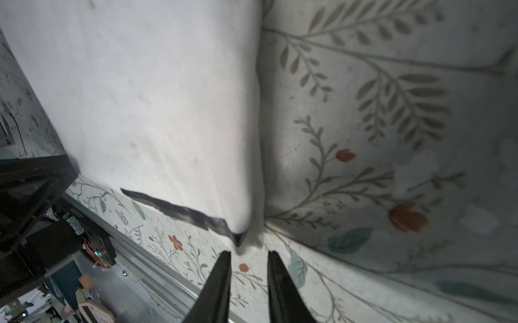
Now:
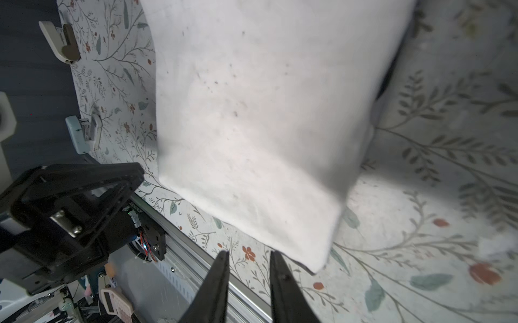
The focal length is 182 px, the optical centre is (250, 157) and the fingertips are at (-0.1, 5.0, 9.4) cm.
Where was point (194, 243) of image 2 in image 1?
[132, 241]
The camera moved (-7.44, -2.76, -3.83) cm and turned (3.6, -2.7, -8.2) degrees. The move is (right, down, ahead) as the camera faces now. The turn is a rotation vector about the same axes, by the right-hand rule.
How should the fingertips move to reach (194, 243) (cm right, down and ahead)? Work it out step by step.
Same point in image 1: (132, 241)
Lens distortion: small
Without the rotation = (132, 241) rotated by (-3.6, 2.7, 8.2) degrees = (129, 235)
Shift in x = 129 − 194 = -65 px
Pixels from centre = 129 − 250 = -121 px
Depth = (focal length × move right − pixels from centre × move ahead) / shift = (182 × (-7.44) − (-121) × (-3.83)) / (-65) = (-1354.08 − 463.43) / (-65) = -1817.51 / (-65) = 28.0 cm
Right of the camera ≈ -8.7 cm
Down from the camera ≈ 12.4 cm
Offset = (right, down, depth) − fingertips = (-8.7, 12.4, 28.0) − (-0.1, 5.0, 9.4) = (-8.6, 7.4, 18.6) cm
Between the fingers? no
